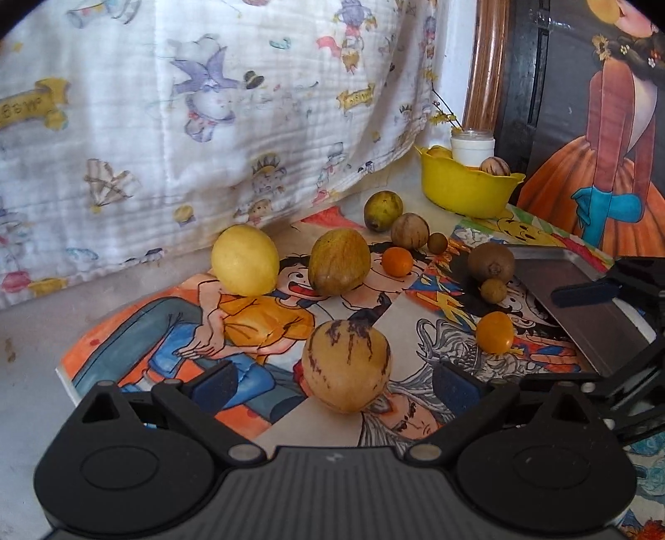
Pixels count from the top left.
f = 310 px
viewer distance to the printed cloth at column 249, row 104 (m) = 0.19
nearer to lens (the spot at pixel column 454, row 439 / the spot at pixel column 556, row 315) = spot at pixel column 454, row 439
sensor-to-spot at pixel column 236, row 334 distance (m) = 0.21
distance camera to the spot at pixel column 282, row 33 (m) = 0.17
